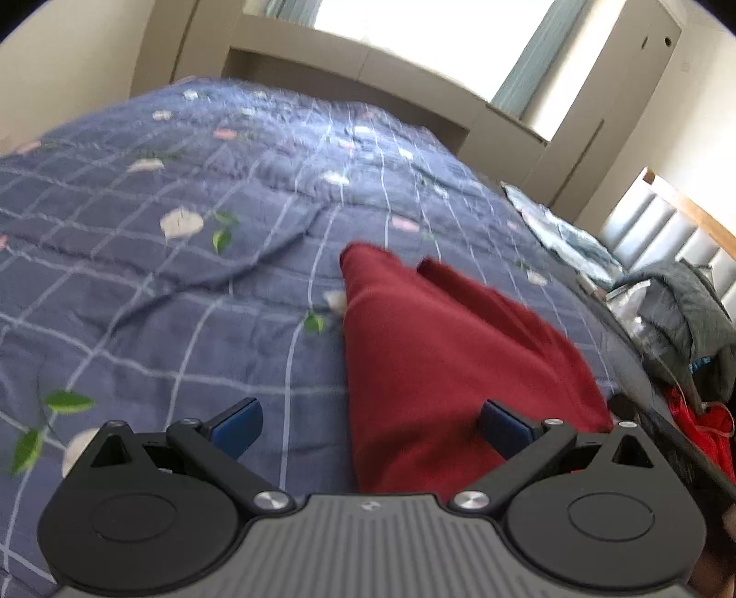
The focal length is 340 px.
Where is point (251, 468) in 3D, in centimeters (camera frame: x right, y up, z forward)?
(-6.5, -7.9, 16.1)

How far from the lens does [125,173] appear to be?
0.30 meters

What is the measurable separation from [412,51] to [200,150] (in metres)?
2.13

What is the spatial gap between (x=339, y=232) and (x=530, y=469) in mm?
349

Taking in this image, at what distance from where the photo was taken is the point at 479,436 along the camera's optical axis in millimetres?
137

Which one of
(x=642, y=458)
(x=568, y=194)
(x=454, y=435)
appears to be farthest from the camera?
(x=568, y=194)

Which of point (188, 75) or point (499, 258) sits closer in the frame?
point (499, 258)

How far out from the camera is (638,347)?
630mm

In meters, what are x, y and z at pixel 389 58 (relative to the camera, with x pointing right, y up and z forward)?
(0.084, 1.327, 1.364)

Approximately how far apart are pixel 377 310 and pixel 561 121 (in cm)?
214.4

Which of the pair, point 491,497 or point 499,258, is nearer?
point 491,497

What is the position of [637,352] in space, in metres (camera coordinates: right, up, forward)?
(0.631, -0.080, 0.632)

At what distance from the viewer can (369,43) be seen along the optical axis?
1.73m

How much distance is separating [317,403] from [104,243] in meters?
0.23

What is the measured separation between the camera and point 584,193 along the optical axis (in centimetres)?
189.3

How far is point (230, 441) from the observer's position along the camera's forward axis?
0.11 m

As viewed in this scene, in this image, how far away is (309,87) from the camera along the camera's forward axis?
160.3cm

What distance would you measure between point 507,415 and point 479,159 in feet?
6.54

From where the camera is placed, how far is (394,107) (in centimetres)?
164.2

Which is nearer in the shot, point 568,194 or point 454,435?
point 454,435

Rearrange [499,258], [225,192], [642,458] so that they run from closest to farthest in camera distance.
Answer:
[642,458] < [225,192] < [499,258]

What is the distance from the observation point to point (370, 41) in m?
1.72

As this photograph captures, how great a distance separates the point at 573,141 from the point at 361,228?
2.04m
